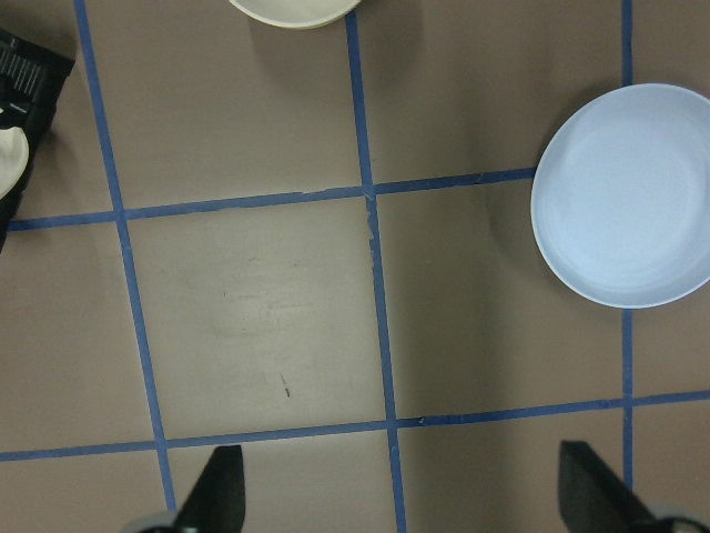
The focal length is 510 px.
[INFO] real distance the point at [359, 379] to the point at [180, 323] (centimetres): 19
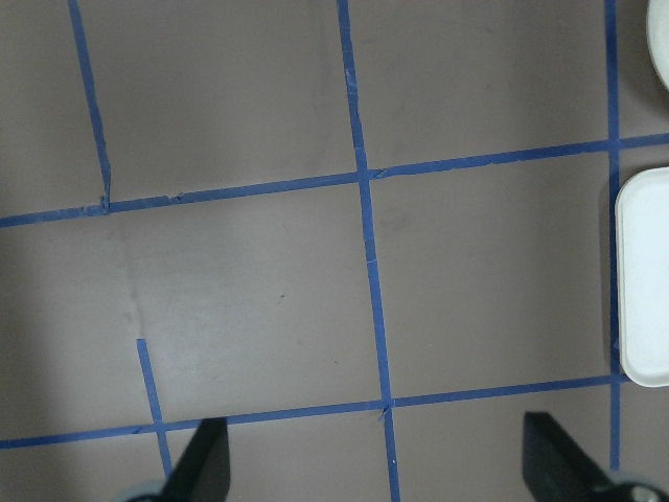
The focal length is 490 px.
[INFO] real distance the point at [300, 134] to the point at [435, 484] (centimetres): 40
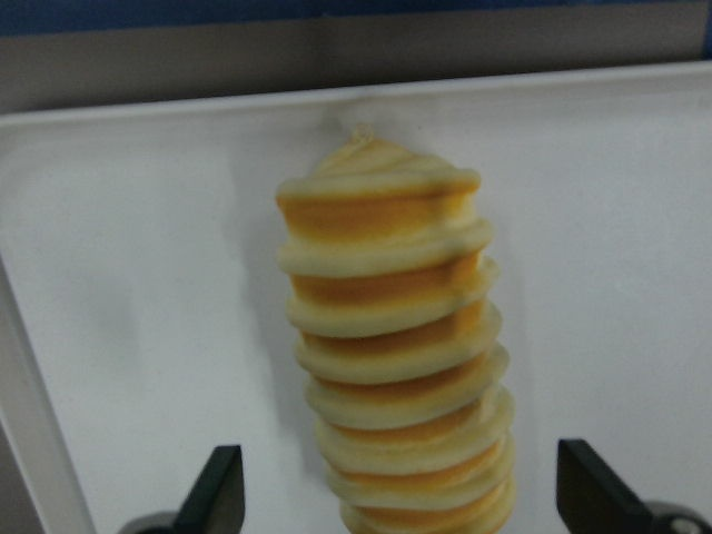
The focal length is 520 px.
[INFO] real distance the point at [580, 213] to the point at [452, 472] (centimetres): 10
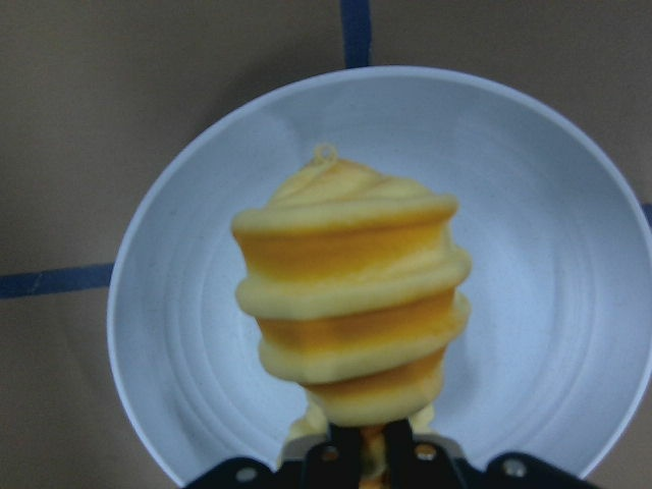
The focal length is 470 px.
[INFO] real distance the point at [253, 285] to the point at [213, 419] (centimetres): 12
